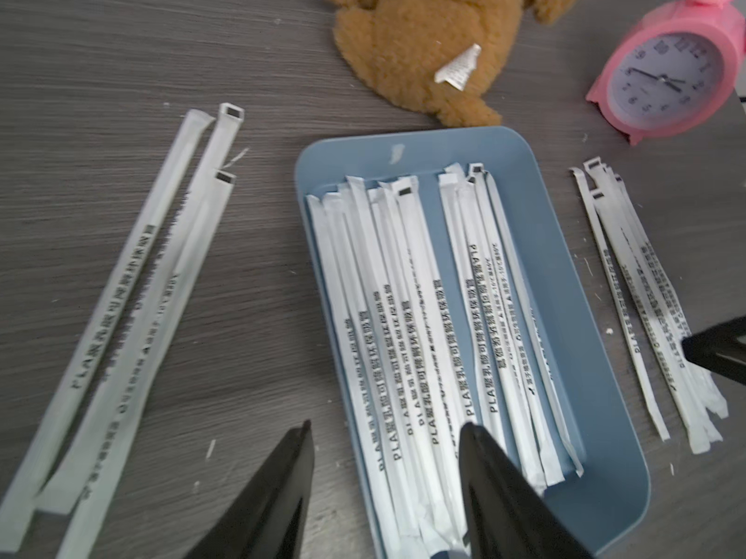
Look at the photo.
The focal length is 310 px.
Prompt: Q: in the tool frame, how should the end effector translate to align with the pink alarm clock? Use millimeters.
Response: right 285 mm, up 106 mm

Prompt: Lateral offset, tool tip to the tray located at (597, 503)? Use millimeters.
Response: right 142 mm

Prompt: Robot, how far forward along the gripper's axis is the pink alarm clock from your fingertips? Use millimeters.
Response: 293 mm

Prompt: In the wrist-mounted camera's picture, how far above or below the tool's aim does the tray appear? Use millimeters.
Response: down 131 mm

